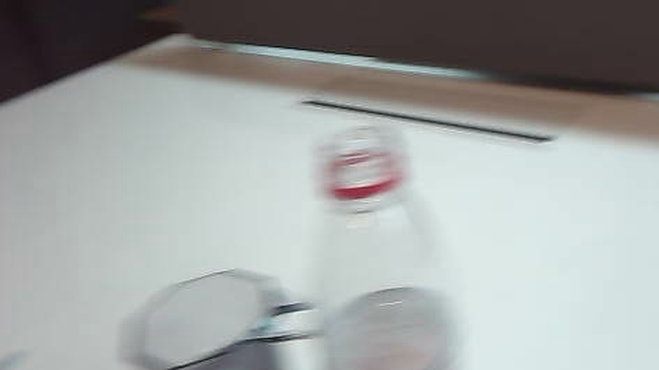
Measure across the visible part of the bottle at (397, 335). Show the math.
True size ≈ 5.4 cm
Endpoints: (327, 346), (453, 328)
Size in the image = sqrt((453 - 327)^2 + (346 - 328)^2) = 127 px
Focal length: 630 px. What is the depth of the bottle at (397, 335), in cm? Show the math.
Depth = focal length * true size / size in the image = 630 * 5.4 / 127 = 26.8 cm
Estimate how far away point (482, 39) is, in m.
0.835
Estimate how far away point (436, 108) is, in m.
0.825
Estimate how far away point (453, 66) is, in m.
0.882
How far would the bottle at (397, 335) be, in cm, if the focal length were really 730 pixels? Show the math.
Depth = focal length * true size / size in the image = 730 * 5.4 / 127 = 31.0 cm
